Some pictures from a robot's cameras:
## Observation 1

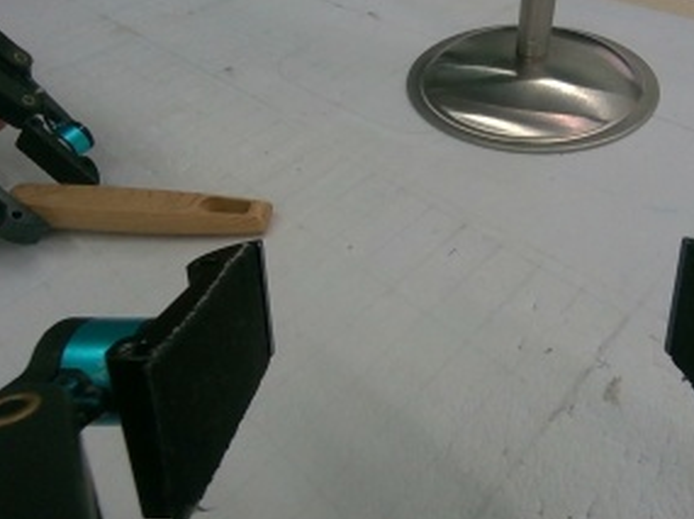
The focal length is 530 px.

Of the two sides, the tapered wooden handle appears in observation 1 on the left.
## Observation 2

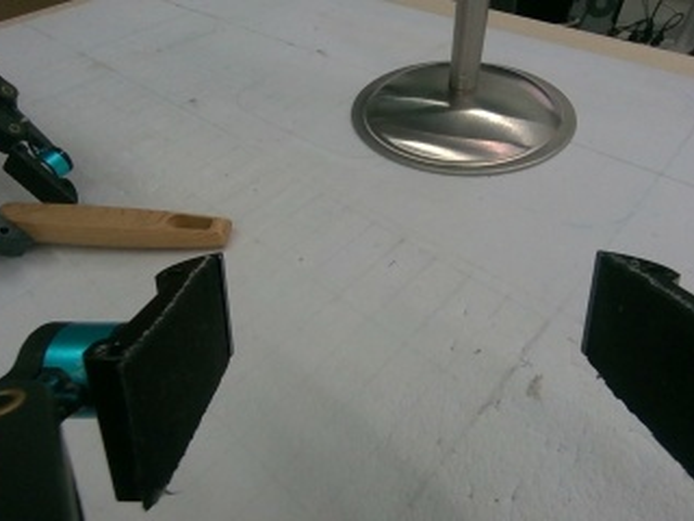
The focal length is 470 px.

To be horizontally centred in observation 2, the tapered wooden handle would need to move right.
